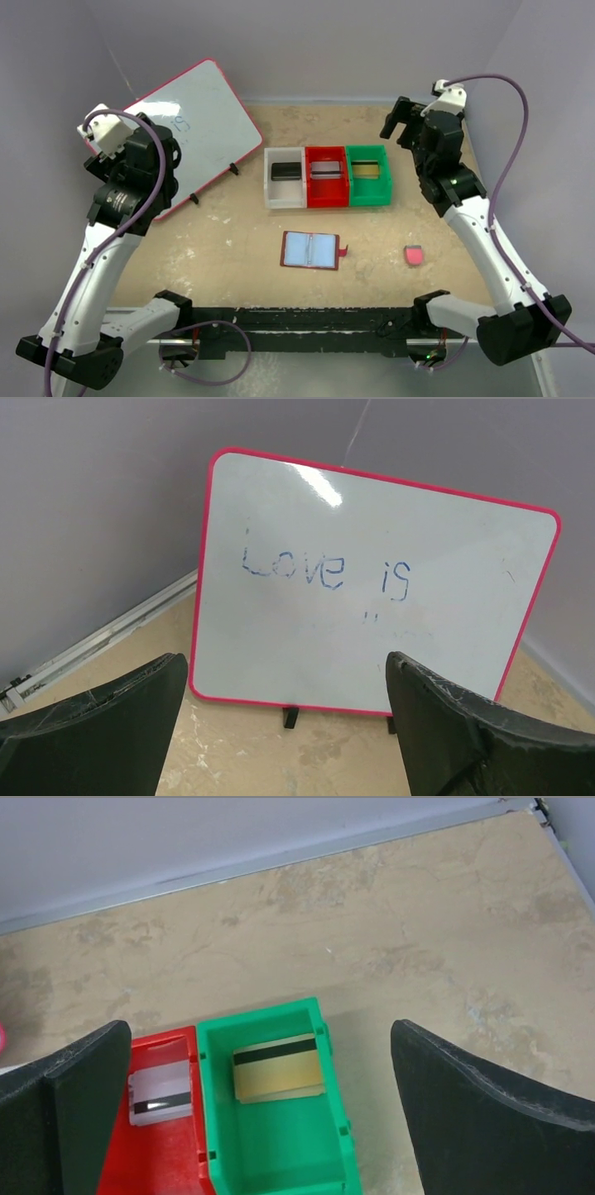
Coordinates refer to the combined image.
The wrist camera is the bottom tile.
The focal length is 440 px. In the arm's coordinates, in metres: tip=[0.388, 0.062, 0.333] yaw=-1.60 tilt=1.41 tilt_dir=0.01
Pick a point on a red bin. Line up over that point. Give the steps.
Red bin: at (170, 1179)
Going straight down, the gripper lands at: (336, 1157)
Offset right in the picture ≈ -0.166 m
Offset up in the picture ≈ -0.016 m
Picture right, in the arm's axes = (cos(yaw), sin(yaw)) = (cos(-1.60), sin(-1.60)) = (-0.029, -1.000)
Picture up, in the arm's axes = (-sin(yaw), cos(yaw)) = (1.000, -0.029)
Move = offset right × picture right + offset up × picture up = -0.166 × (-0.029, -1.000) + (-0.016) × (1.000, -0.029) = (-0.011, 0.166) m
Target = tip + move = (0.388, 0.062) + (-0.011, 0.166) = (0.377, 0.228) m
Length of the move = √((-0.011)² + 0.166²) = 0.166 m
Lined up before the move (within 0.02 m)? 0.166 ≥ 0.02, so no
